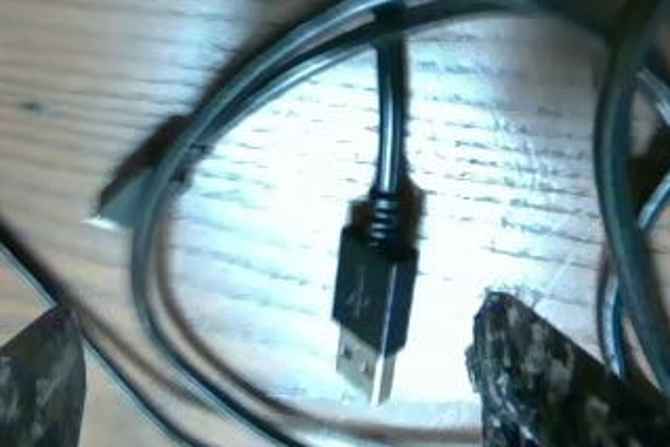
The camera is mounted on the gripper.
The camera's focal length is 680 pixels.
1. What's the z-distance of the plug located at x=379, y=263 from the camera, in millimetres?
128
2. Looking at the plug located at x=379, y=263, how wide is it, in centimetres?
1.5
